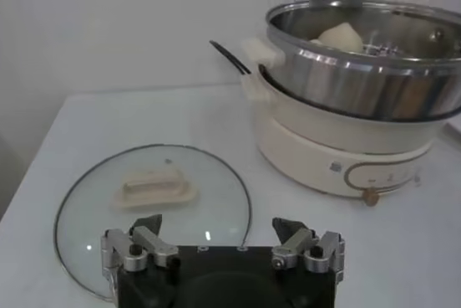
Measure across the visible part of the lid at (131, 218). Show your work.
Physical size ≈ 27.6 cm
Edges: (56, 250), (237, 175)
Apparent size = √((237 − 56)² + (250 − 175)²) = 196 px
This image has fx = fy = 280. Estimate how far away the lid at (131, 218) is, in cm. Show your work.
Distance = focal length × physical size ÷ apparent size = 280 × 27.6 ÷ 196 = 39.4 cm
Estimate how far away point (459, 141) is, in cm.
51.7
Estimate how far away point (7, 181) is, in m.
0.76
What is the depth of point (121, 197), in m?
0.38
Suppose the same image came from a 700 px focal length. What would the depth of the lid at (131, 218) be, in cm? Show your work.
Distance = focal length × physical size ÷ apparent size = 700 × 27.6 ÷ 196 = 98.6 cm
